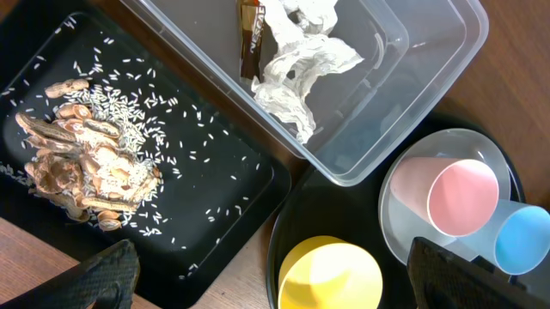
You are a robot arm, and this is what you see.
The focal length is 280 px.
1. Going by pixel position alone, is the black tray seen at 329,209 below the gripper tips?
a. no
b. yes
a
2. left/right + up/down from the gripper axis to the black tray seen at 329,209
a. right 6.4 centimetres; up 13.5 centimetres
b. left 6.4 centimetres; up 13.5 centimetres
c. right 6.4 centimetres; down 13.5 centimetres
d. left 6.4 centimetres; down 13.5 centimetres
c
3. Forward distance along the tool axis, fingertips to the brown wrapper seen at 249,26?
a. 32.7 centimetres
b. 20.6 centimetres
b
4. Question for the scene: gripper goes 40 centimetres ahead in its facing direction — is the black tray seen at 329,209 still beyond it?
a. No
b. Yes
a
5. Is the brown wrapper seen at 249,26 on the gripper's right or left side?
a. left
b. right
a
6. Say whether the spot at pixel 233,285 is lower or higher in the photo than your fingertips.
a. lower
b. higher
a
